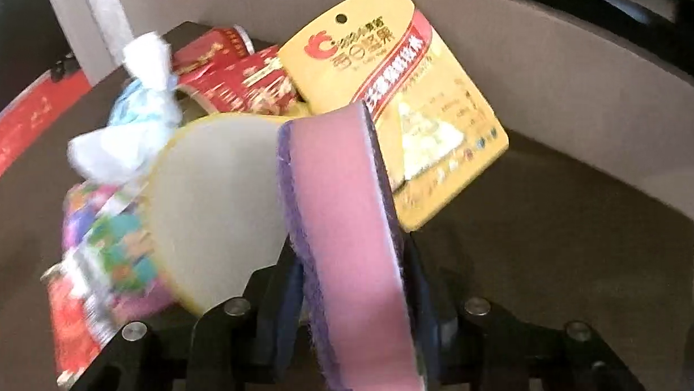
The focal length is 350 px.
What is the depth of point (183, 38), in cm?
37.1
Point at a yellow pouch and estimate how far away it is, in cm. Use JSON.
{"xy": [374, 49], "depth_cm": 21.7}
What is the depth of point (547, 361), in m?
0.061
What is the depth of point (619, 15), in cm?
14.3
